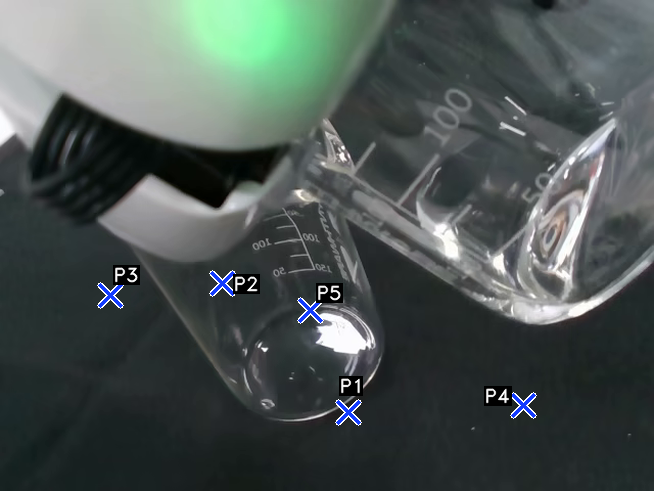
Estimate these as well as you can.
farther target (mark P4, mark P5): mark P5
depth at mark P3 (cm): 30.3
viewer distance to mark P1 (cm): 21.6
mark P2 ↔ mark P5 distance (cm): 4.1
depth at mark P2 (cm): 22.3
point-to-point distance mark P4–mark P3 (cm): 19.8
